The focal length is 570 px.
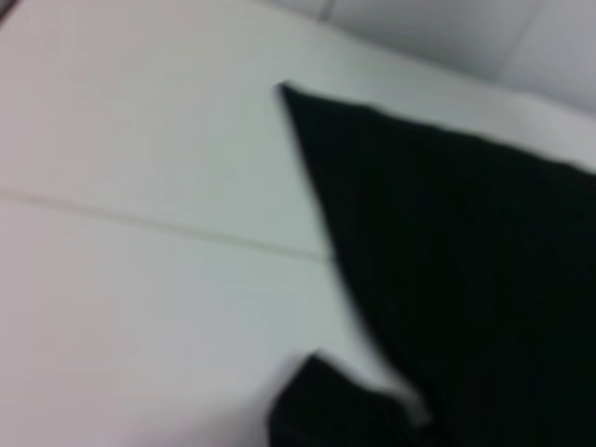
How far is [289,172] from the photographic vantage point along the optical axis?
1.668 ft

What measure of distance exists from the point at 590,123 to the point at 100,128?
88.6 cm

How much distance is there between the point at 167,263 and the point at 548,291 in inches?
13.72

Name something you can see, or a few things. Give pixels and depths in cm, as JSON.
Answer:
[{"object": "sleeve", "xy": [326, 410], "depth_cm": 31.5}]

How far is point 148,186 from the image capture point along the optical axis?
41.2 centimetres

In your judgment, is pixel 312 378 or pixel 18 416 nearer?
pixel 18 416

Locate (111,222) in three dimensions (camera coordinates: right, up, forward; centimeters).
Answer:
(-11.6, 0.3, 36.8)

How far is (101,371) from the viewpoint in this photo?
0.281 metres

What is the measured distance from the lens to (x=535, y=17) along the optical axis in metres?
0.917

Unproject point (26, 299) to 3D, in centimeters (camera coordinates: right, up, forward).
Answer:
(-13.7, -3.8, 29.7)

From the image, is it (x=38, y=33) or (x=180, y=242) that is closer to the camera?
(x=180, y=242)

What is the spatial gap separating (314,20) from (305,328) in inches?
25.56

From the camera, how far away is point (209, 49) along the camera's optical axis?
66.0cm

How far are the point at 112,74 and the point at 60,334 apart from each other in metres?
0.311

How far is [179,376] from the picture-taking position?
0.296 metres

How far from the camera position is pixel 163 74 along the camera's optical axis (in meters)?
0.564

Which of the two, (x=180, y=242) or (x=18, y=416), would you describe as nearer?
(x=18, y=416)

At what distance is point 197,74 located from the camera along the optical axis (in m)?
0.594
